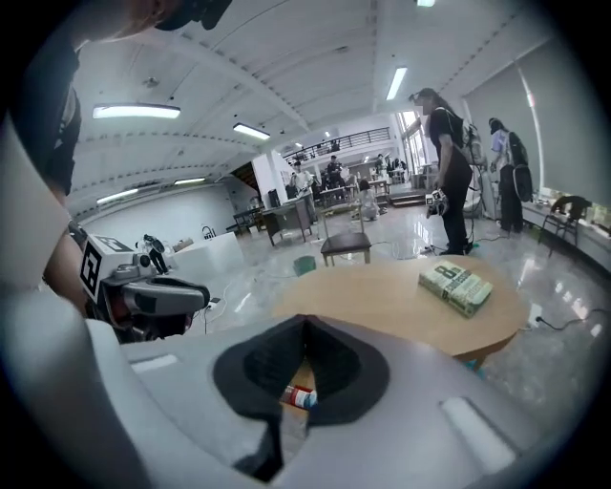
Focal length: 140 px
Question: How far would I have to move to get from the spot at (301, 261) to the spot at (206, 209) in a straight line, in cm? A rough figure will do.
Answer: Approximately 557 cm

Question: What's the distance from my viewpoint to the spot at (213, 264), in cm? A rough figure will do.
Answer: Approximately 228 cm

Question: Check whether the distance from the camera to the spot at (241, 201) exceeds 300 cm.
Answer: Yep

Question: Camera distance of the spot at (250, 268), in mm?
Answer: Approximately 2299 mm

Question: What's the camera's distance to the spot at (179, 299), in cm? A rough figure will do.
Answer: Approximately 12 cm

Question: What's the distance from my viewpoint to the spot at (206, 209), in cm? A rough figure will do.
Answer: Approximately 504 cm

